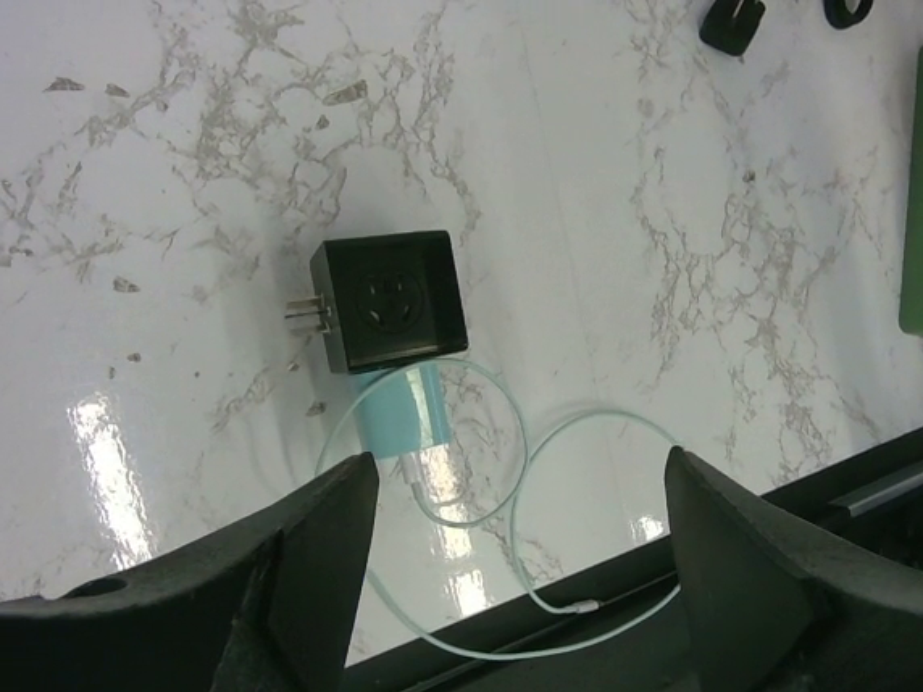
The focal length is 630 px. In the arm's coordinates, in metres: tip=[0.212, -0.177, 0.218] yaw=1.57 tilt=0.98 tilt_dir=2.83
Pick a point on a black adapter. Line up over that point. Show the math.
Black adapter: at (388, 300)
Spot straight below the gripper: (378, 441)
Error right in the image ~ 0.002 m
Error up in the image ~ 0.064 m
Image right, in the arm's axes = (cos(yaw), sin(yaw)) = (cos(1.57), sin(1.57)) = (0.001, 1.000)
Image up, in the arm's axes = (-sin(yaw), cos(yaw)) = (-1.000, 0.001)
Move = error right * image right + error up * image up = 0.002 * (0.001, 1.000) + 0.064 * (-1.000, 0.001) = (-0.064, 0.002) m
Target = tip + move = (0.212, -0.177) + (-0.064, 0.002) = (0.148, -0.175) m
Distance to move = sqrt((-0.064)**2 + 0.002**2) = 0.064 m
Already lined up (within 0.02 m)? 0.064 >= 0.02, so no
